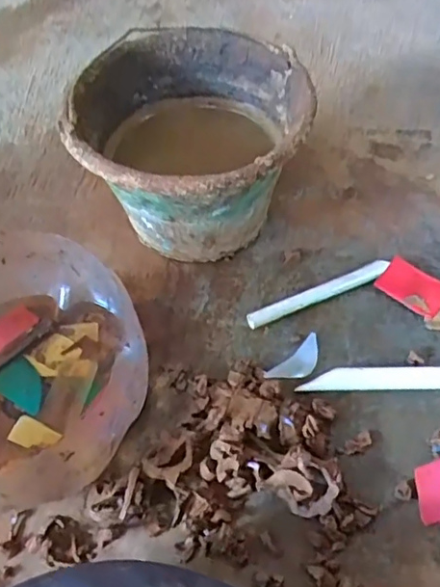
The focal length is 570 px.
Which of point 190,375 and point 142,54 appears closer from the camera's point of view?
point 190,375

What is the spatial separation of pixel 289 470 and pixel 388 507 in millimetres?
93

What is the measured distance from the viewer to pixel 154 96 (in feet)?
2.302

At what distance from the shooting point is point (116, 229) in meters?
0.726

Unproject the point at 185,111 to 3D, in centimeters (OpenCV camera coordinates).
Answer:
(-4.2, -22.0, 70.0)

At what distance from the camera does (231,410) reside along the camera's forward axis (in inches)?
21.26

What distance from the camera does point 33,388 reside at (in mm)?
556

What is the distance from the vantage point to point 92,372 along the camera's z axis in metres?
0.560

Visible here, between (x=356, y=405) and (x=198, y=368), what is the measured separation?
16.0 centimetres

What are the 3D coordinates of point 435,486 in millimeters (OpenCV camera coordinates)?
(188, 168, 490)

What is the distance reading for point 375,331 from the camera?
601 mm

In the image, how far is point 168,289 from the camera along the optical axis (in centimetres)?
64.8

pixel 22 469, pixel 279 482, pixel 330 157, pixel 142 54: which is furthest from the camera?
pixel 330 157

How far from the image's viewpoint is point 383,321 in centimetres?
60.6

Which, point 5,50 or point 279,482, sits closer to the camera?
point 279,482

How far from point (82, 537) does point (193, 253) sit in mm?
318

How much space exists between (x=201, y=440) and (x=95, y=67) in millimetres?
421

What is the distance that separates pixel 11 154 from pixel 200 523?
0.593m

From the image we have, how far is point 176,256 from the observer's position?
66.7 centimetres

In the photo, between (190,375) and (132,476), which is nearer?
(132,476)

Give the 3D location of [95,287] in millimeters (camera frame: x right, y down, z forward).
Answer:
(-126, -6, 584)

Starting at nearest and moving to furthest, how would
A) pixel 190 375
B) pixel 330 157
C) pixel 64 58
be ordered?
1. pixel 190 375
2. pixel 330 157
3. pixel 64 58

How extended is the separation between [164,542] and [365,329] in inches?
11.58
